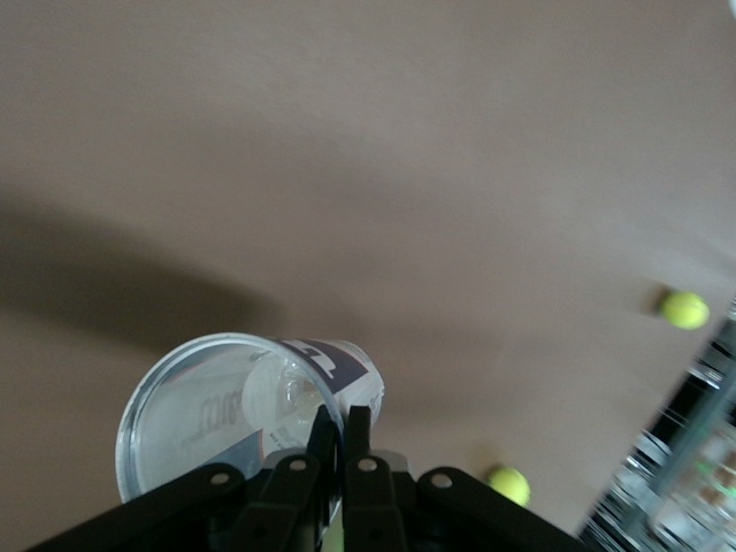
(1) How far is the surface at (384, 482) from me, looking through this camera? (in centimetres) Reply in plain English.
Solution: 11 cm from the camera.
(2) How far is the surface at (491, 361) from me, looking through this camera? (in centimetres) Reply in plain English.
Solution: 61 cm from the camera.
(3) How far is the surface at (690, 268) from me, looking through this camera? (in centimetres) Reply in plain English.
Solution: 83 cm from the camera.
(4) How far is the surface at (400, 33) from me, looking through this camera? (in centimetres) Reply in plain English.
Solution: 34 cm from the camera.
(5) How far is the surface at (178, 286) from me, looking through this camera? (in centimetres) Reply in plain English.
Solution: 34 cm from the camera.
